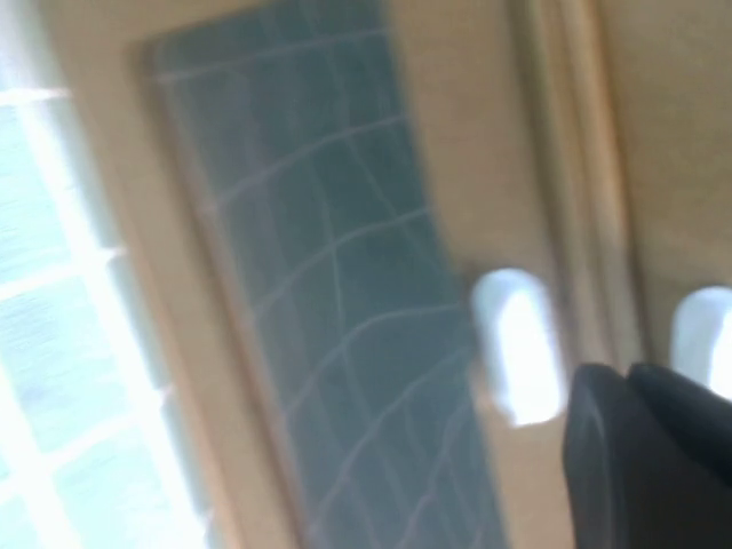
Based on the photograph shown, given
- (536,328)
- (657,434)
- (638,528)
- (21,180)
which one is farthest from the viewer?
(21,180)

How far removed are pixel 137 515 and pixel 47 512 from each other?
0.110 ft

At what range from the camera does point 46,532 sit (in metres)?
0.201

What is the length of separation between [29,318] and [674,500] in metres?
0.181

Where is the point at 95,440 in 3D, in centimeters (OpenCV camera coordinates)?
(-8.1, 4.9, 21.6)

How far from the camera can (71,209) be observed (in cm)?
21.3

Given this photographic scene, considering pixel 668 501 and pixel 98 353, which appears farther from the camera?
pixel 98 353

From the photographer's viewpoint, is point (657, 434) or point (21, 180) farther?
point (21, 180)

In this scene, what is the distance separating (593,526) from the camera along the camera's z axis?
10.3cm

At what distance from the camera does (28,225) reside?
20.2 cm

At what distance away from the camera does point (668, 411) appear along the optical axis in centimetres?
9.6

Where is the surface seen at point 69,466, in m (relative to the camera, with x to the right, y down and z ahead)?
(-0.086, 0.055, 0.209)

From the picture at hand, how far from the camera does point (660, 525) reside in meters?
0.068

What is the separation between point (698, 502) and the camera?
72 millimetres

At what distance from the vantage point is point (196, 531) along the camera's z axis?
9.70 inches

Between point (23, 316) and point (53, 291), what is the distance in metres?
0.012

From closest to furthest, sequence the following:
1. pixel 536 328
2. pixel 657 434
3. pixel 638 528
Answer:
1. pixel 638 528
2. pixel 657 434
3. pixel 536 328

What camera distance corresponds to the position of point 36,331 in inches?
7.96

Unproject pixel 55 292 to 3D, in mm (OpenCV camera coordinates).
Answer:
(-90, 3, 208)

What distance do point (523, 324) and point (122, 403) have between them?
0.139 meters

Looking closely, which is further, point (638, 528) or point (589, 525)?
point (589, 525)
